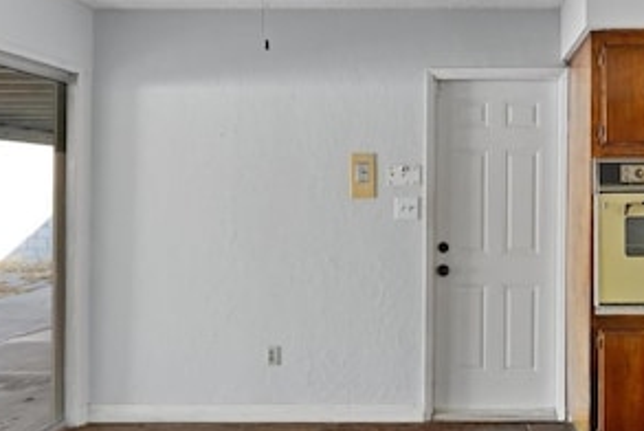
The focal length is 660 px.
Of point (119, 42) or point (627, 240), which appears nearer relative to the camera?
point (627, 240)

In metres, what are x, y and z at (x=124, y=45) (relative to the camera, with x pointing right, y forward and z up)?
(-1.19, 4.52, 1.08)

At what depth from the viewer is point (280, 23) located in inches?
169

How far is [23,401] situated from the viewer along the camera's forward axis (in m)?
4.85

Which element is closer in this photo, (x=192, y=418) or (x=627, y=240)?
(x=627, y=240)

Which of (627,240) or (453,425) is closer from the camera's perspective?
(627,240)

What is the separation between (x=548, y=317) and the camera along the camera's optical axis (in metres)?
4.02

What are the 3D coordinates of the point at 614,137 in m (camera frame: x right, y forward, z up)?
(1.53, 3.18, 0.41)

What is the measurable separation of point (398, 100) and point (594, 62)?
1302 millimetres

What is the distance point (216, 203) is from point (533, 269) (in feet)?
6.75

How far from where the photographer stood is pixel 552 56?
389 cm

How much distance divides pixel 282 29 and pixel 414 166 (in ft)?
3.93

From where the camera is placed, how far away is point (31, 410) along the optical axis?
4.66m

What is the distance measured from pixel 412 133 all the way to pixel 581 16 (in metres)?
1.29

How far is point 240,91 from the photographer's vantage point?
4356mm

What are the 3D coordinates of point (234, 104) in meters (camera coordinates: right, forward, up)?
(-0.51, 4.36, 0.71)

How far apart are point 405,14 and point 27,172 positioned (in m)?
2.48

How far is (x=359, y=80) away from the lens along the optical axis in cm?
418

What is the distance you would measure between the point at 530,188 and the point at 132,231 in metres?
2.54

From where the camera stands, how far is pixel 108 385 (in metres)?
4.55

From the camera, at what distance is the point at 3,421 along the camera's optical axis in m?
4.51
